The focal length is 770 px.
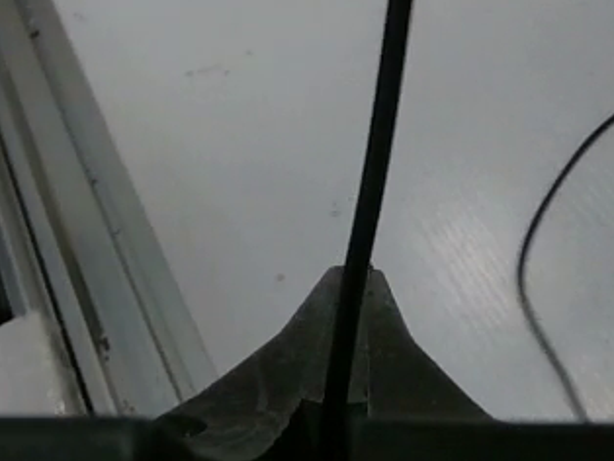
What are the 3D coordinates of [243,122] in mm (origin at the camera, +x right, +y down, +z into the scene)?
(-32, -57, 402)

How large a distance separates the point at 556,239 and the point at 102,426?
29.4 cm

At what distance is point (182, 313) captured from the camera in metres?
0.366

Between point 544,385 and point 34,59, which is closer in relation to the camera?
point 544,385

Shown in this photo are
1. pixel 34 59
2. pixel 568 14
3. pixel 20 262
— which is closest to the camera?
pixel 568 14

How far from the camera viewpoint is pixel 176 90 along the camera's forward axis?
16.95 inches

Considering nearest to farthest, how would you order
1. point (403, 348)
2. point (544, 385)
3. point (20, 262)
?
point (403, 348) < point (544, 385) < point (20, 262)

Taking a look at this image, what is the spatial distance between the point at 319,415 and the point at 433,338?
0.774ft

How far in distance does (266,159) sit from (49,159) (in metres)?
0.156

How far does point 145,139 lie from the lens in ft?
1.391

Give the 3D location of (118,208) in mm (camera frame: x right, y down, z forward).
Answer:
(-99, -12, 416)

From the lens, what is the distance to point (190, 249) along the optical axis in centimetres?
38.0

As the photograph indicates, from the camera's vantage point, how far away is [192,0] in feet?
1.505

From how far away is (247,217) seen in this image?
0.374 metres

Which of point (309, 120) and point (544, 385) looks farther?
point (309, 120)

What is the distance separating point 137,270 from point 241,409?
0.316 meters

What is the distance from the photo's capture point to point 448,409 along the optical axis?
0.268 feet

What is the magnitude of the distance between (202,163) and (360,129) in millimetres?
86

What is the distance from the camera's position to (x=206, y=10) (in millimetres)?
450

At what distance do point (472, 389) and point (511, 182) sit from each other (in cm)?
9.1

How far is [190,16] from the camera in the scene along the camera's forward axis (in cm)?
45.3

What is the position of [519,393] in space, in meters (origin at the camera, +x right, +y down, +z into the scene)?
(0.081, 0.062, 0.288)
